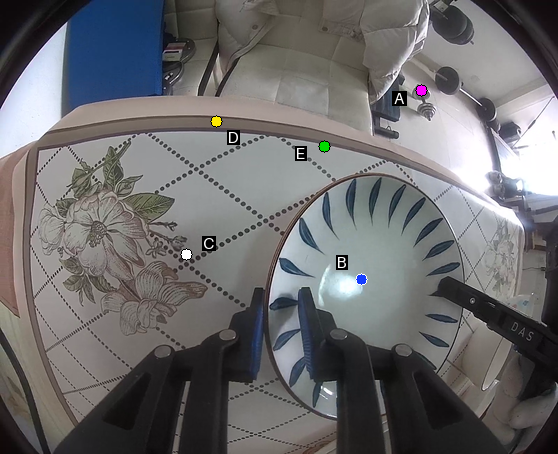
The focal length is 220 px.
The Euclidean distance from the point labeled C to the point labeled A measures 1633 mm.
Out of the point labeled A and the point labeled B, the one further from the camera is the point labeled A.
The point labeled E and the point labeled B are 104 mm apart.
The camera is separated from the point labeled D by 139 mm.
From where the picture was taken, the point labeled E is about 151 mm away.
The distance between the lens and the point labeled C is 134 mm.
